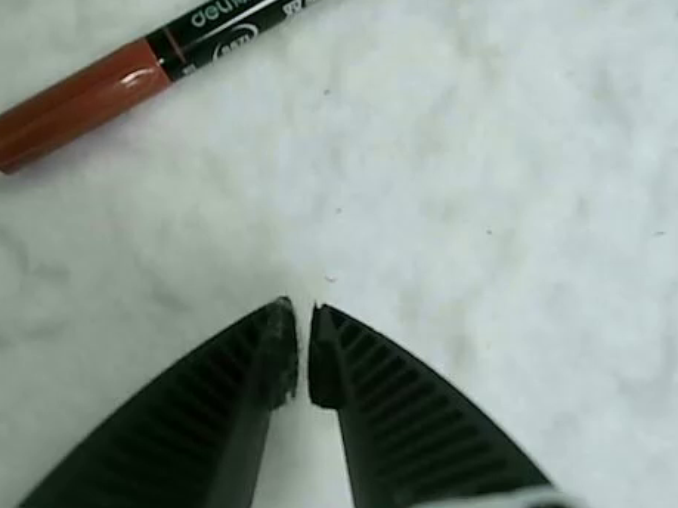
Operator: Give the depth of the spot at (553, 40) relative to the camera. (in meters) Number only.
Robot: 0.175
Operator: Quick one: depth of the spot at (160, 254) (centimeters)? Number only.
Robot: 15.8
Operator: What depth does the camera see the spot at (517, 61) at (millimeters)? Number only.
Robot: 174
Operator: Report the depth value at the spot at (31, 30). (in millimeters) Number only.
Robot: 157
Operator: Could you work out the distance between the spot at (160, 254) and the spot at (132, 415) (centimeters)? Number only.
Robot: 5.9
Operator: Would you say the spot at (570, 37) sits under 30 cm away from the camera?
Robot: Yes.
